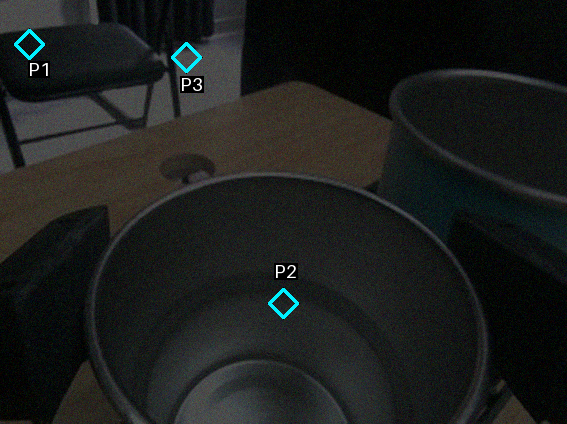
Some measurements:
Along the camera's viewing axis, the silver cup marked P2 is 11.7 centimeters out.
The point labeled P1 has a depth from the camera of 97.4 centimeters.
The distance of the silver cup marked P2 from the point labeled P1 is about 116.0 centimeters.
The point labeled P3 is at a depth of 219.6 centimeters.
